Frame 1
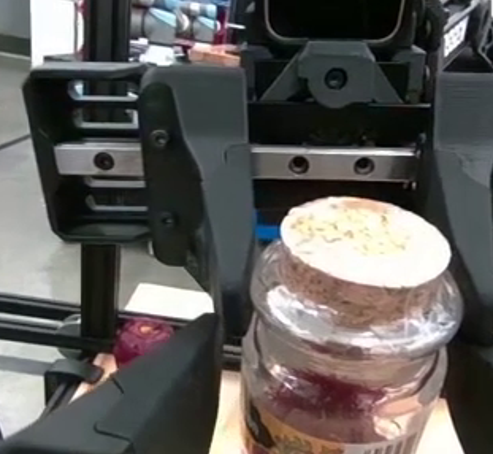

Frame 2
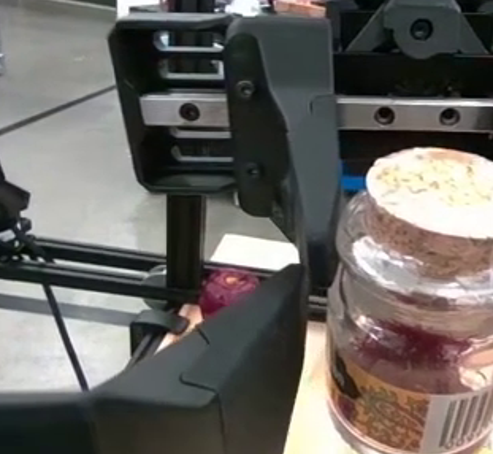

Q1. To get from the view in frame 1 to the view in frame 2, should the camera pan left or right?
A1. left

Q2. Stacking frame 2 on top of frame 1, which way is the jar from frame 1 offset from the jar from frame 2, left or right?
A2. left

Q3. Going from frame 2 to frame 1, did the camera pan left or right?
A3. right

